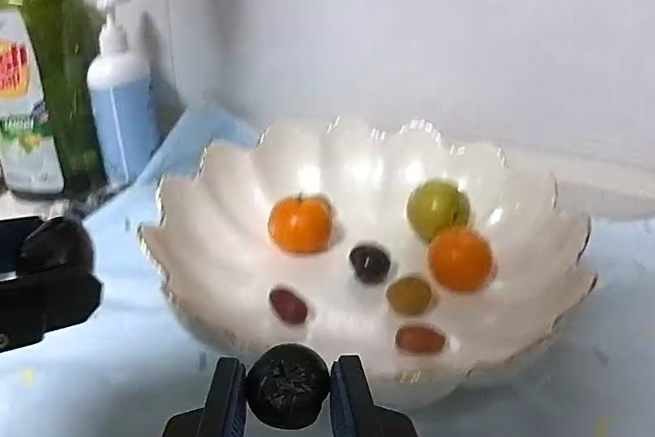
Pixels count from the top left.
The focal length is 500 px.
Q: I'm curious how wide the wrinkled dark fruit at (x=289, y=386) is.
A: 20 mm
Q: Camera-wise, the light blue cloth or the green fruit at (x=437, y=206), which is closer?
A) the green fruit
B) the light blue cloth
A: B) the light blue cloth
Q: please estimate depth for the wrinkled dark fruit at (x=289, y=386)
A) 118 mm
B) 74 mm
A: A) 118 mm
